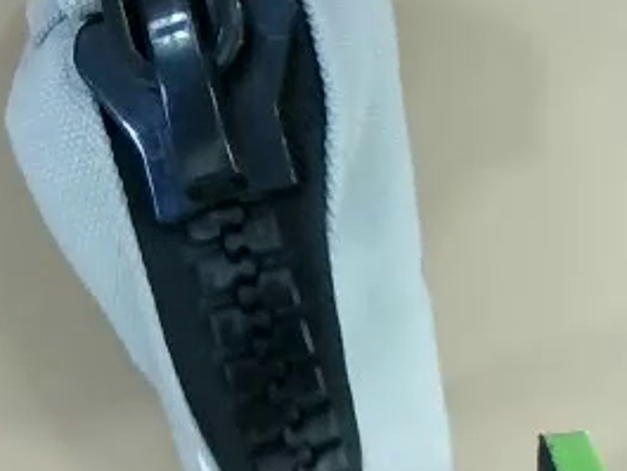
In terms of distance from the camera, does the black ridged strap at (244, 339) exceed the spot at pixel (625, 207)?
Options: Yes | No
No
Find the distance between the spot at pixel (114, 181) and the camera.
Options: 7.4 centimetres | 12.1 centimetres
12.1 centimetres
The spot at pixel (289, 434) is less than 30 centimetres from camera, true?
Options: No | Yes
Yes
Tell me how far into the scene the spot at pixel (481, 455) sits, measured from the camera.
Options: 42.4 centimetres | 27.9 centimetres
27.9 centimetres
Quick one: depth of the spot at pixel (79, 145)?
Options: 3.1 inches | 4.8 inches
4.8 inches
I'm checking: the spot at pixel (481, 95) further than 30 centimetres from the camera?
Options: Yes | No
No
